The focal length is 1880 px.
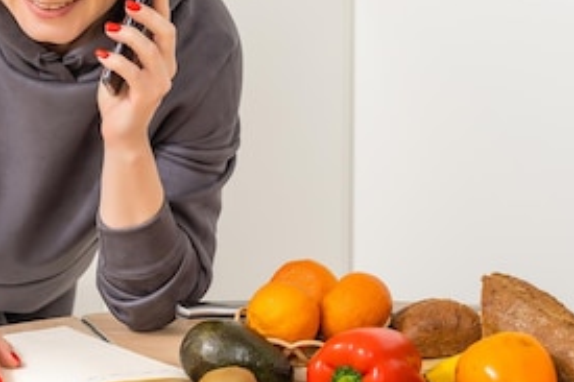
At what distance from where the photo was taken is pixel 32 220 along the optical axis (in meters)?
2.15

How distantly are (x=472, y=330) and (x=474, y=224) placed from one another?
139 centimetres

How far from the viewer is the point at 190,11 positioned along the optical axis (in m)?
2.08

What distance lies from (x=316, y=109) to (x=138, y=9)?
1500 mm

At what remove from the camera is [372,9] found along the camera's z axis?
3.31 m

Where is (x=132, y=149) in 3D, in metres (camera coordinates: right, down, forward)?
(-0.16, -0.04, 1.91)

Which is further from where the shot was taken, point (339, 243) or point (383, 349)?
point (339, 243)

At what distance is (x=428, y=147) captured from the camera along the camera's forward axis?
3.26m

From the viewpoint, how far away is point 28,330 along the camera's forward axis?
6.25ft

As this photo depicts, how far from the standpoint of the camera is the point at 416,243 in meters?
3.32

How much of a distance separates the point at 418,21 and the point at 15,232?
1256 mm

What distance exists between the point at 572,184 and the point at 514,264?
206mm

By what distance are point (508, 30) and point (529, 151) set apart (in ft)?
0.66

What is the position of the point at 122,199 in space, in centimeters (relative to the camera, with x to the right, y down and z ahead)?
(-17, 1, 193)

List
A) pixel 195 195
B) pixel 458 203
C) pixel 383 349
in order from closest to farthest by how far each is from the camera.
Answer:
1. pixel 383 349
2. pixel 195 195
3. pixel 458 203

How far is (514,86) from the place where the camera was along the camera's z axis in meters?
3.10

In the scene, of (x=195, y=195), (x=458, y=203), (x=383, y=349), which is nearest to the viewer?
(x=383, y=349)

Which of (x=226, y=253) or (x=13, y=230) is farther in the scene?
(x=226, y=253)

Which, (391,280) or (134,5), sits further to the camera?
(391,280)

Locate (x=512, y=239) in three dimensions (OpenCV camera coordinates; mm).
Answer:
(376, 80, 3172)

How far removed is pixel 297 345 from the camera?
178 cm

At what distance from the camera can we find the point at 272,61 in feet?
10.5

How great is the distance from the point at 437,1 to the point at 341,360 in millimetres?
1608
